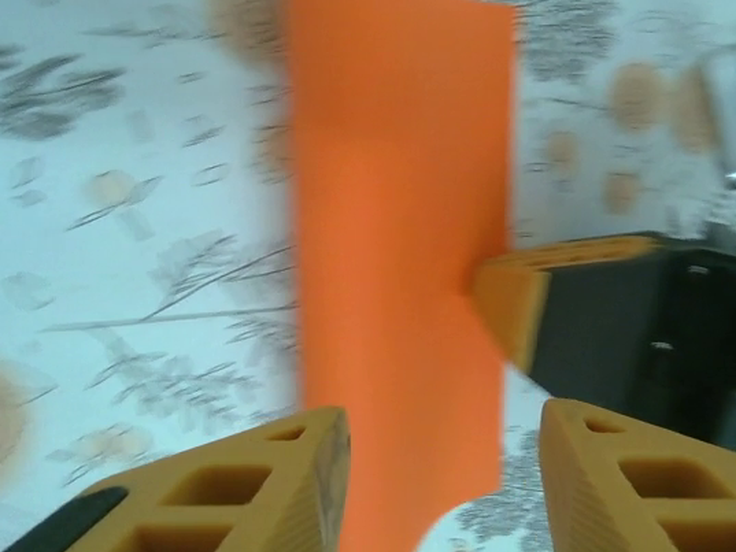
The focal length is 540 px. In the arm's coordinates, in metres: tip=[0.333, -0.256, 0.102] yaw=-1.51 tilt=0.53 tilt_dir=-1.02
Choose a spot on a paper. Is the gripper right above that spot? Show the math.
Paper: at (399, 243)
Going straight down, the gripper lands at: (313, 286)
Gap right in the image ≈ 0.031 m
Gap up in the image ≈ 0.010 m
Image right, in the arm's axes = (cos(yaw), sin(yaw)) = (cos(-1.51), sin(-1.51)) = (0.061, -0.998)
Image up, in the arm's axes = (-sin(yaw), cos(yaw)) = (0.998, 0.061)
Move = gap right × image right + gap up × image up = 0.031 × (0.061, -0.998) + 0.010 × (0.998, 0.061) = (0.012, -0.030) m
Target = tip + move = (0.333, -0.256) + (0.012, -0.030) = (0.345, -0.286) m
Distance to move = √(0.012² + (-0.030)²) = 0.032 m
Lined up (within 0.02 m)? 0.032 ≥ 0.02, so no
